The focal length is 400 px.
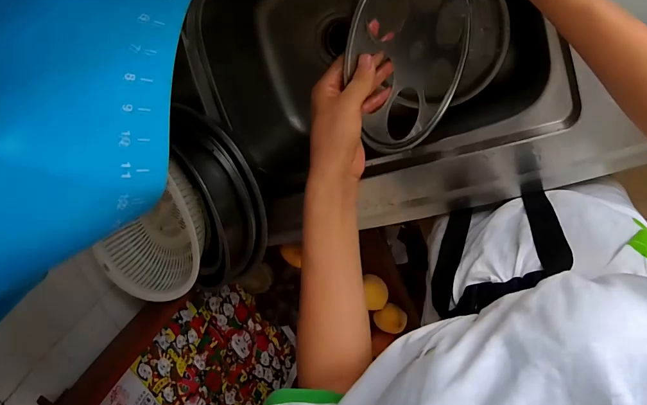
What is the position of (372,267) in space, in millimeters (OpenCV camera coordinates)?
(93, 128, 776)

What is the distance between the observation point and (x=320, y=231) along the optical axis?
14.24 inches

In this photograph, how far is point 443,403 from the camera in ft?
0.622

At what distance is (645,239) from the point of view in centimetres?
30.7

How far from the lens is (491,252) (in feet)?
1.207

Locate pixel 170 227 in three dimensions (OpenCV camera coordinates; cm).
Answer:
(-25.8, 4.7, 62.2)

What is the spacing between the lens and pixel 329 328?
0.357 meters

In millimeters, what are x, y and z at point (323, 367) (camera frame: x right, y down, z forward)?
(-8, 155, 353)

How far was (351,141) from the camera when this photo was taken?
354 millimetres

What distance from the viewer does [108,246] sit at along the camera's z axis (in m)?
0.631

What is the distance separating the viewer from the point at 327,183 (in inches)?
14.05

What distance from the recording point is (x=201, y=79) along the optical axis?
23.75 inches
